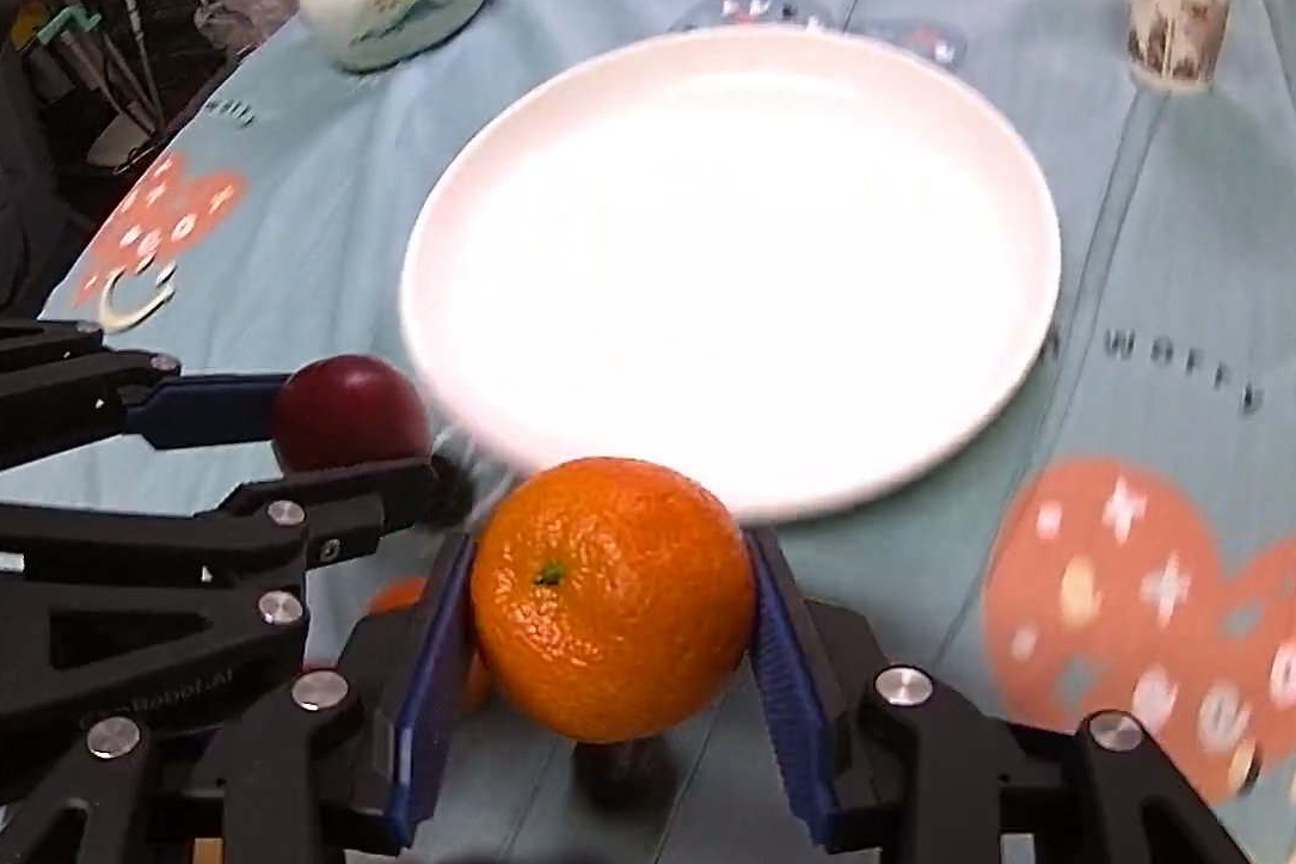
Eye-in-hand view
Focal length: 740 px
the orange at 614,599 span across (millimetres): 41
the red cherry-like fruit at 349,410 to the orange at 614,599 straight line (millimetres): 86
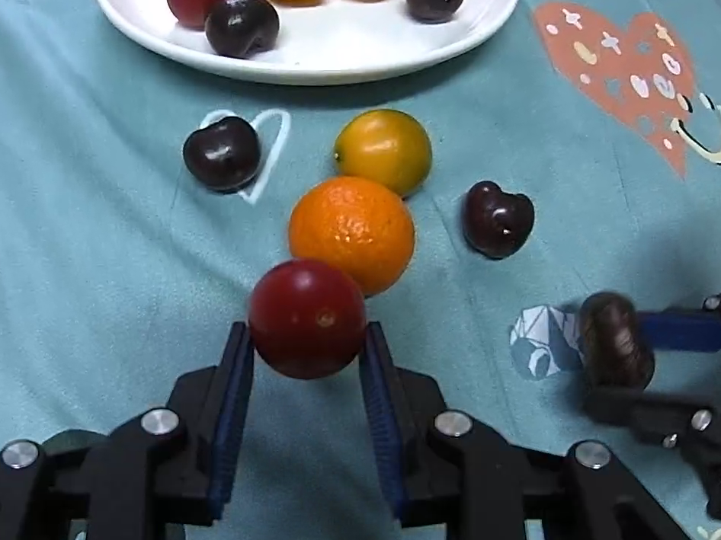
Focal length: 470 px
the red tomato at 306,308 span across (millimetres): 28
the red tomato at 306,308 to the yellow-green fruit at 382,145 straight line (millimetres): 91
